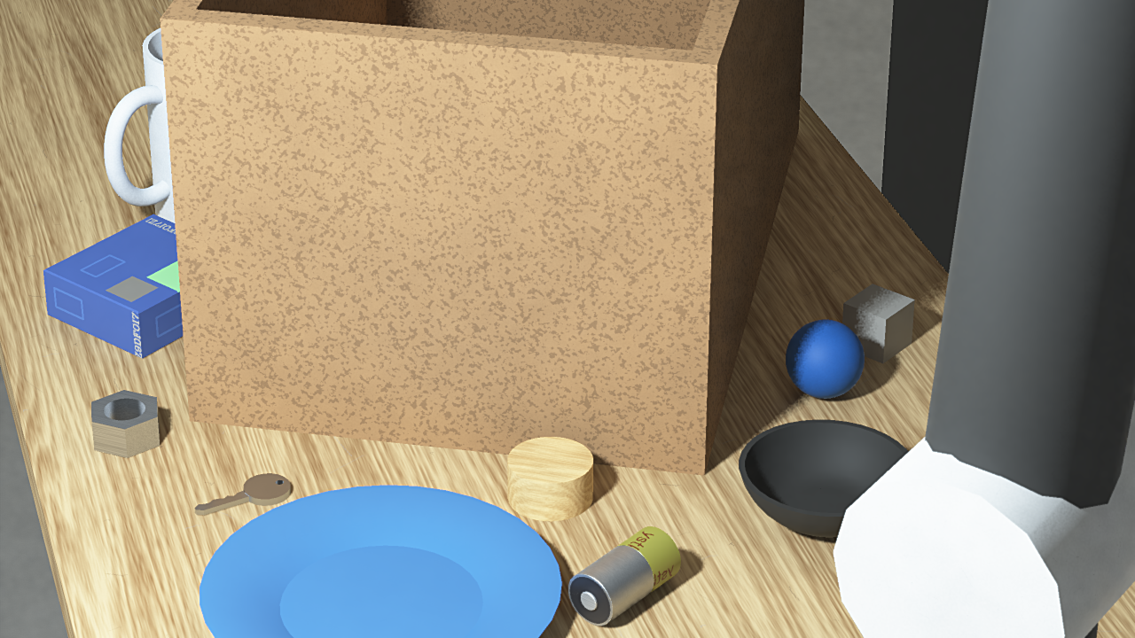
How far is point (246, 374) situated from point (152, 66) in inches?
9.05

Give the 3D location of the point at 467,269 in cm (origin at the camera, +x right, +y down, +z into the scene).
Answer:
(-4.7, -2.3, 140.2)

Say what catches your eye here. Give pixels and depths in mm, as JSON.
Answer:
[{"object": "cube", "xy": [880, 322], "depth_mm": 1515}, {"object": "bowl", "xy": [815, 471], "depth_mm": 1426}]

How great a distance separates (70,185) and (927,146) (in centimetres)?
73.8

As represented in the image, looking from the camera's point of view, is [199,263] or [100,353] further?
[100,353]

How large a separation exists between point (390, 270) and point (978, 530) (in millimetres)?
465

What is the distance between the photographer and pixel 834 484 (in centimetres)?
142.1

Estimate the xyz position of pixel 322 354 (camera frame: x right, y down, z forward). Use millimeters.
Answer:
(-120, 18, 1441)

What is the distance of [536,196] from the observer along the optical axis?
4.510 ft

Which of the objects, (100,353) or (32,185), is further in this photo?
(32,185)

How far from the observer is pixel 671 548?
1344 mm

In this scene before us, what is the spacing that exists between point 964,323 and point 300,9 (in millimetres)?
640

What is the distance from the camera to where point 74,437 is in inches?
57.59

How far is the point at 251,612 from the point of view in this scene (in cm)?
131.9

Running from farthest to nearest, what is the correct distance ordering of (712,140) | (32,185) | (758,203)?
(32,185), (758,203), (712,140)

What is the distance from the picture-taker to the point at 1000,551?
3.322ft

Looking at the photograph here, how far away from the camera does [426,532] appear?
137.7 centimetres

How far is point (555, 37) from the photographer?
1742mm
